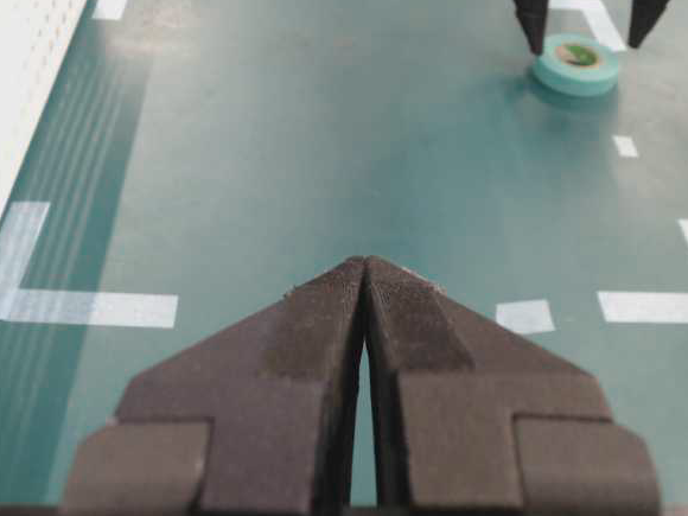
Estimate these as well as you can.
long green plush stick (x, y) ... Long green plush stick not visible.
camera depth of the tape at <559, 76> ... 0.45m.
